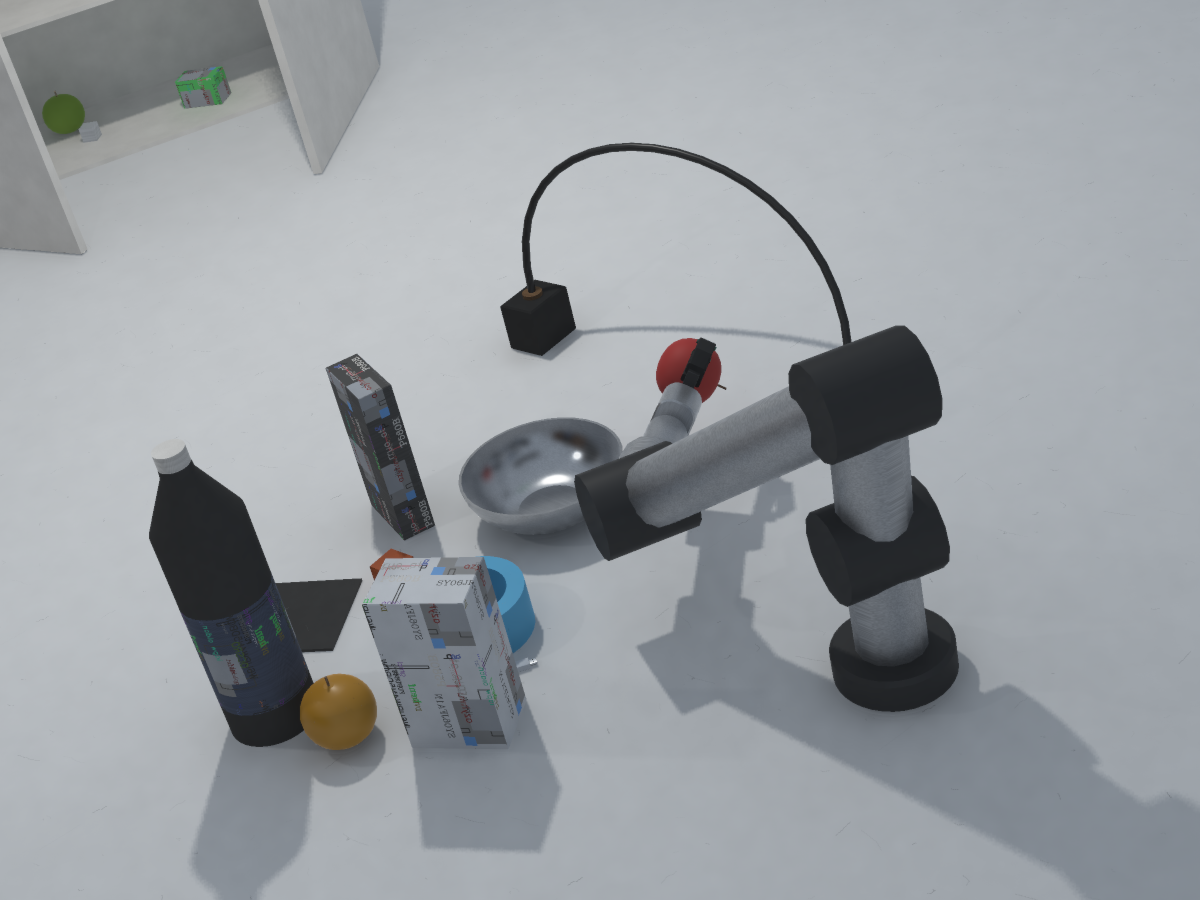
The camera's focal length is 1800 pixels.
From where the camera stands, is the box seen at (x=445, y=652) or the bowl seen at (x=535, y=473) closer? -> The box is closer to the camera.
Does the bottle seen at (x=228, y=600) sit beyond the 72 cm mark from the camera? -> yes
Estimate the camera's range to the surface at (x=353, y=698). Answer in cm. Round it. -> The depth is 162 cm.
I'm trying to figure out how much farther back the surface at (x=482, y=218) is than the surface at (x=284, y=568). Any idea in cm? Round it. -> Roughly 61 cm farther from the camera.
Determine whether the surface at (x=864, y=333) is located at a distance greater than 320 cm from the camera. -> no
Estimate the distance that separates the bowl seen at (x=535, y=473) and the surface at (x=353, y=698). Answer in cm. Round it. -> I get 41 cm.
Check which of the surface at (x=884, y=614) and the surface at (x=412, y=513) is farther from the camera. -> the surface at (x=412, y=513)
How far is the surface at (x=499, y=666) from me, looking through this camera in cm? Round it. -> Looks like 160 cm.
